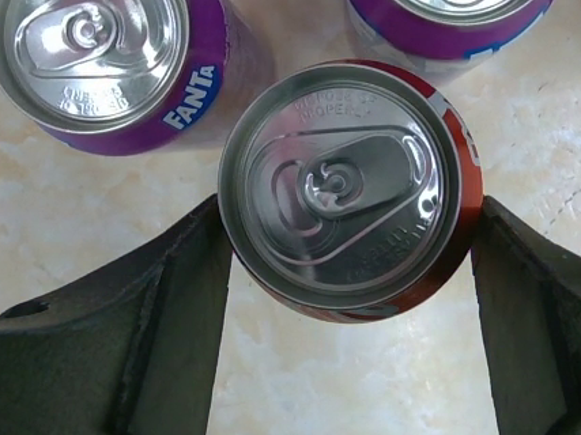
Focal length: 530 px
1. 100 millimetres of clearance, enough for the red beverage can at [351, 185]?
Yes
